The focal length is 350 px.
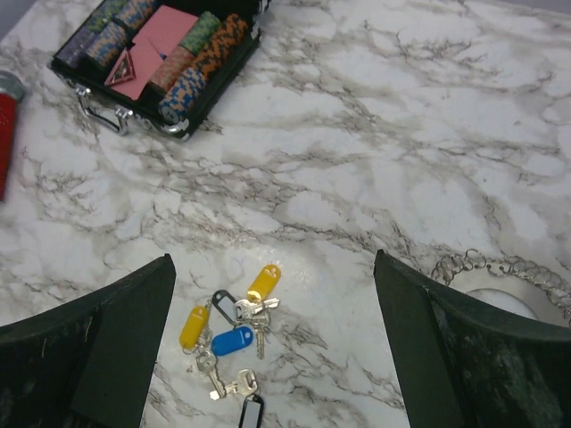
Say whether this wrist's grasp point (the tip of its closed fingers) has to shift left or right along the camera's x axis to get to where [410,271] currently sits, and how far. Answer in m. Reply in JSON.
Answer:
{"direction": "right", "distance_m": 0.049}

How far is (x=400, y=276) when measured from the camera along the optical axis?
0.384ft

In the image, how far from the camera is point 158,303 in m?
0.129

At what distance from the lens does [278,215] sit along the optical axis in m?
0.426

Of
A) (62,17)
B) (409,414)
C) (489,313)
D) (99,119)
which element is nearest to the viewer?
(489,313)

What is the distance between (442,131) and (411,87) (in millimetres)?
75

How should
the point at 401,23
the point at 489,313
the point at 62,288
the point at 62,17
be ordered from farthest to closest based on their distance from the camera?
the point at 62,17 → the point at 401,23 → the point at 62,288 → the point at 489,313

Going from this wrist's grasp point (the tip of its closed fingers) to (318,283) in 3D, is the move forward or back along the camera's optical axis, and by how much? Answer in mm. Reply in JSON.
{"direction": "forward", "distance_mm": 239}

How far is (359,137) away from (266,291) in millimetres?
221

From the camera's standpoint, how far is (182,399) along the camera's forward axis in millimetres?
376

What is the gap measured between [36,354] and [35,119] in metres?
0.657

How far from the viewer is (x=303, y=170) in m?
0.440

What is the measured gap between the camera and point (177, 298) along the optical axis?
0.416 metres

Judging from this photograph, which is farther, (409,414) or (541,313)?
(541,313)

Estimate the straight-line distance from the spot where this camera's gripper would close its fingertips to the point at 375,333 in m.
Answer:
0.252

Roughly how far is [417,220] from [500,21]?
0.993 ft

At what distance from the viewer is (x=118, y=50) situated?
54.7cm

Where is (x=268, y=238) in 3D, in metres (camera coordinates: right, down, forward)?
(-0.024, 0.027, 0.419)

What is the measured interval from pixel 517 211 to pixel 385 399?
0.239m

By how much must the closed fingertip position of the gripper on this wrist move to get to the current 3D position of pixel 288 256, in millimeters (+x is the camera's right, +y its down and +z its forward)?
(7, 27, 257)

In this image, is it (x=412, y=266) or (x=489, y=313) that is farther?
(x=412, y=266)

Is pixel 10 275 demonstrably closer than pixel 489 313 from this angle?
No

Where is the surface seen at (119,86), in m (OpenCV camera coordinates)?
(-0.258, -0.198, 0.533)

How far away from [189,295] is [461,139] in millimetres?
371

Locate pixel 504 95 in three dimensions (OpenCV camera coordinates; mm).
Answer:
(262, -145, 419)

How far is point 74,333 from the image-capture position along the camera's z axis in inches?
3.13

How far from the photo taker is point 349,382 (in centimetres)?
34.8
